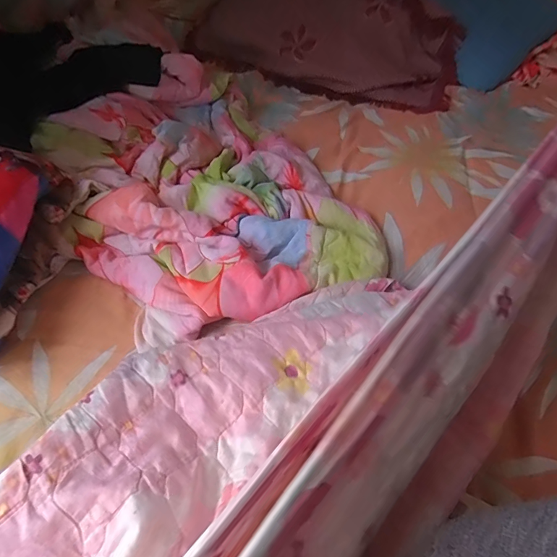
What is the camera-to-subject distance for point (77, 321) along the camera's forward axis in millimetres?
619

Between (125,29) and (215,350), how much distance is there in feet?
2.784

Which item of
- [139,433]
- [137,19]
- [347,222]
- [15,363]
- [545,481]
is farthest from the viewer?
[137,19]

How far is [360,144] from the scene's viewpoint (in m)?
0.918

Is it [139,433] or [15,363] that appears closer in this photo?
[139,433]

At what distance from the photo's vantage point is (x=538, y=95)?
120.6 centimetres

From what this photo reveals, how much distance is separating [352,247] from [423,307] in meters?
0.414

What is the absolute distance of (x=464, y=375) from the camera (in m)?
0.316

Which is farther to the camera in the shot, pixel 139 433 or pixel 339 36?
pixel 339 36

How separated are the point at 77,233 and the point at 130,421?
35.5 cm

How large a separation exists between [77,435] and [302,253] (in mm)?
409

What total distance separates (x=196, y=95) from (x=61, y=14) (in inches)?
19.98

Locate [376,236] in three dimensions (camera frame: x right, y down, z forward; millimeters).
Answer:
(169, -73, 709)

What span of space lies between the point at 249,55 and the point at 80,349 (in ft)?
2.724

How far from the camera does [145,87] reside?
0.871 metres

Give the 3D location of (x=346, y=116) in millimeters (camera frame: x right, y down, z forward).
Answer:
(159, -381, 964)

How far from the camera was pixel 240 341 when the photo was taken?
1.733 feet

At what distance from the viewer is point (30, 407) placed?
537 millimetres

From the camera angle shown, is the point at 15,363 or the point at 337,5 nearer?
the point at 15,363

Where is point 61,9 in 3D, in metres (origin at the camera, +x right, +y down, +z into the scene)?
(-0.567, -0.705, 1.073)

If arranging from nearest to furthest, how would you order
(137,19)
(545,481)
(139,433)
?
(139,433), (545,481), (137,19)

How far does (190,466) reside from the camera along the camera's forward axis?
0.426m

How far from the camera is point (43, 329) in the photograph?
0.611m
